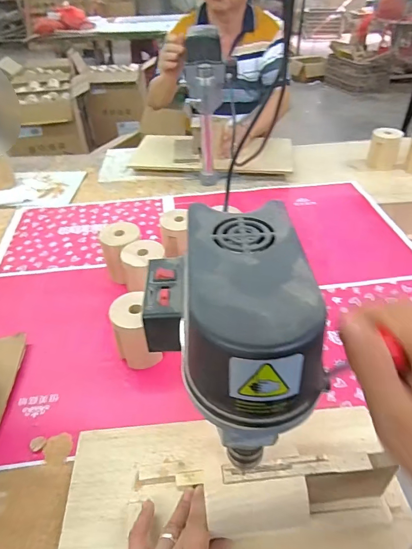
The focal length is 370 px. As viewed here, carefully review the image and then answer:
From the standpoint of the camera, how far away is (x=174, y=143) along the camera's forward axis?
1.169m

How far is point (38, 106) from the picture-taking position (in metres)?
2.072

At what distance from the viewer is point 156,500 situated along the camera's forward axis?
42.7cm

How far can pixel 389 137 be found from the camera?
105.0 cm

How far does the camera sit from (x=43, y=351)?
642 mm

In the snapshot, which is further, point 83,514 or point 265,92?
point 265,92

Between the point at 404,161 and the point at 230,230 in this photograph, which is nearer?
the point at 230,230

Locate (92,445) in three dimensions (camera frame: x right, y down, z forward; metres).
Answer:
(-0.145, 0.218, 0.478)

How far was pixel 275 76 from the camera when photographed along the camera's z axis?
1299 millimetres

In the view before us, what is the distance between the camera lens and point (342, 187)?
1010 mm

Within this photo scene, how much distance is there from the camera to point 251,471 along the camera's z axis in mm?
371

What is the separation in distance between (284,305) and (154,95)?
3.777ft

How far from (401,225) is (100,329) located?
2.367 feet

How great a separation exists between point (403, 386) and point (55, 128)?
7.906 ft

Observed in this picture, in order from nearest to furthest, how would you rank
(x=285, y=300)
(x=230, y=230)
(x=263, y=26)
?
(x=285, y=300), (x=230, y=230), (x=263, y=26)

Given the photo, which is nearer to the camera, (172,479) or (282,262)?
(282,262)

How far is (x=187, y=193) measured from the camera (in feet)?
3.452

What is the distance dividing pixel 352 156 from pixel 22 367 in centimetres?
102.6

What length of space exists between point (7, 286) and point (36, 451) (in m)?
0.386

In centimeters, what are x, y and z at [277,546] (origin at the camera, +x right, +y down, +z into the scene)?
(7.5, 28.6, 39.4)

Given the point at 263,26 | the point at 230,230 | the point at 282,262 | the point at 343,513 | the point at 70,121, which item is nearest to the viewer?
the point at 282,262

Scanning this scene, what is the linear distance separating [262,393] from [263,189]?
875mm

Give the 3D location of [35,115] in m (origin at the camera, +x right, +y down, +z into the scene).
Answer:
(-0.951, -0.888, 2.096)
